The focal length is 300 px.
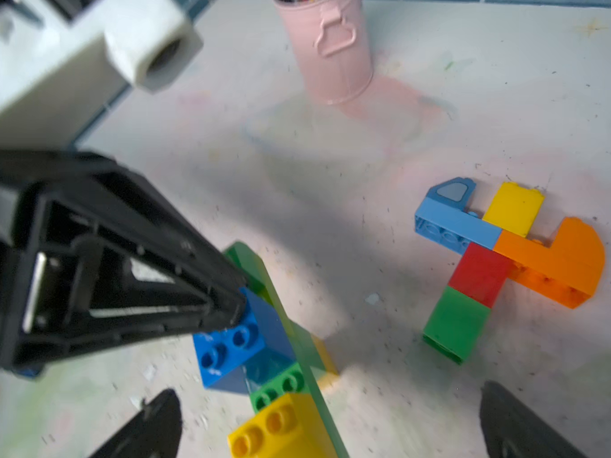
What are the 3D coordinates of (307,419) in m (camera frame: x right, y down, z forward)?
(0.001, 0.074, 0.128)

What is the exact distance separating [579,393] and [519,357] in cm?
3.8

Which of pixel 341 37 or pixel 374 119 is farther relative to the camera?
pixel 374 119

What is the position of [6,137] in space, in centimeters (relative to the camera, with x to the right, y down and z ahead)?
(-10.3, -3.0, 11.1)

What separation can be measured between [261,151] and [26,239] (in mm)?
316

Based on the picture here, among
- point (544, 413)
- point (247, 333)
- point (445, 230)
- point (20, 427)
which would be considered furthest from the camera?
point (20, 427)

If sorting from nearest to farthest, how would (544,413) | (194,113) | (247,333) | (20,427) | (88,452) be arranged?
1. (247,333)
2. (544,413)
3. (88,452)
4. (20,427)
5. (194,113)

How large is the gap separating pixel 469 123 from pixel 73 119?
33.9 centimetres

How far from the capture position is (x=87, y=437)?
0.974 feet

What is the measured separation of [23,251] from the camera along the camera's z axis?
0.334 feet

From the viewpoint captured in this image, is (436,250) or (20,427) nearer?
(436,250)

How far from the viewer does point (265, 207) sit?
35.5cm

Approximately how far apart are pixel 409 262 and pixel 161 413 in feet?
0.754

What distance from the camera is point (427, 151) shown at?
319mm

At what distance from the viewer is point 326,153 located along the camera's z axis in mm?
363

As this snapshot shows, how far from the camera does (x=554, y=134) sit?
28.1 centimetres

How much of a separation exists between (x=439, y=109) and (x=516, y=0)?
0.217 metres

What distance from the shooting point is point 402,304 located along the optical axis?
10.12 inches

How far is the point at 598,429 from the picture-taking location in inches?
7.19

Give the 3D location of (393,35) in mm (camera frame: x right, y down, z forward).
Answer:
(128, -260, 425)

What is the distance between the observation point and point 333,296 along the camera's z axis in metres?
0.280

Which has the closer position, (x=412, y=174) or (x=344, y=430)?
(x=344, y=430)

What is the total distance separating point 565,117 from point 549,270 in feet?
0.585
